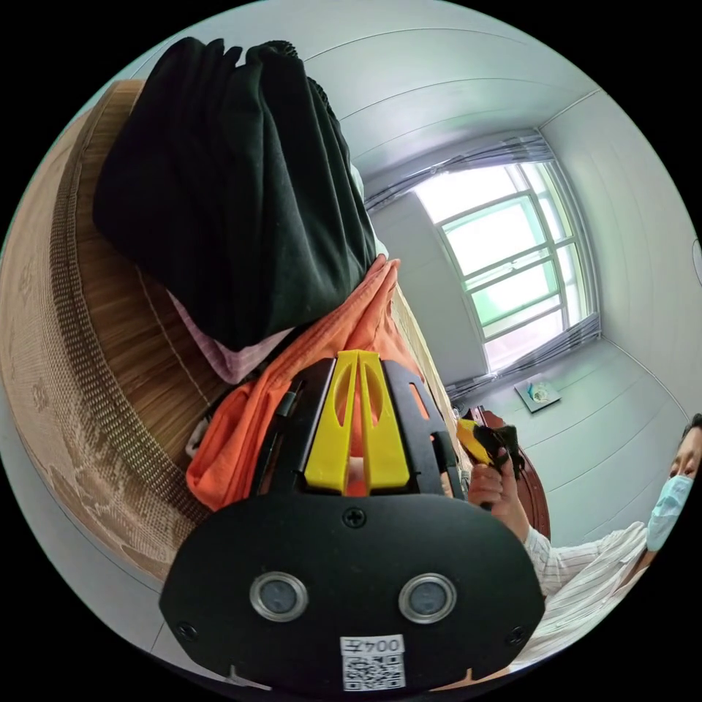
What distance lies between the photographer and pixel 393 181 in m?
1.713

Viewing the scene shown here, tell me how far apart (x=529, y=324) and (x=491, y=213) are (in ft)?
5.000

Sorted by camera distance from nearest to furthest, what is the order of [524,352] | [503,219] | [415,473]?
[415,473], [503,219], [524,352]

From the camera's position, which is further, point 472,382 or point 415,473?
point 472,382

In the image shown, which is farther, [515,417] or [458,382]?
[458,382]

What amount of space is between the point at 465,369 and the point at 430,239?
1.704 meters

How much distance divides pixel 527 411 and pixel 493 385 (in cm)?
63.7

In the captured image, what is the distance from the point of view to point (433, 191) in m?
1.755

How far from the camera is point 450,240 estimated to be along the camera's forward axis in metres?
1.994

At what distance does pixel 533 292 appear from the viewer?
1.989 meters

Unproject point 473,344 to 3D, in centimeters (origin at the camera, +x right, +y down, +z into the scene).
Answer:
(153.7, -17.9, 239.5)

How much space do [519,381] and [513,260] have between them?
1.626 m

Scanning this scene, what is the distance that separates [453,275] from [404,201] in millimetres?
1010

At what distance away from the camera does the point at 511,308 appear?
2159 mm

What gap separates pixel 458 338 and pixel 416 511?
270.3cm

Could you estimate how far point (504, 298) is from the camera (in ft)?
6.996

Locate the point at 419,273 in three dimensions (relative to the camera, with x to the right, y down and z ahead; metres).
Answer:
(0.755, -0.968, 2.201)

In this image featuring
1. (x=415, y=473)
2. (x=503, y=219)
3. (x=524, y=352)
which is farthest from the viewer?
(x=524, y=352)

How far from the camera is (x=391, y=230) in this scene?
6.733 feet

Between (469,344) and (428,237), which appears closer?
(428,237)

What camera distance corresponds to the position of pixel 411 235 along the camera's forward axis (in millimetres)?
2035

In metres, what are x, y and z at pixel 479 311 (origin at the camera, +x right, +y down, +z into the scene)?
(1.572, -0.577, 2.276)

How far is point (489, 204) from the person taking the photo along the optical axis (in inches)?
65.85
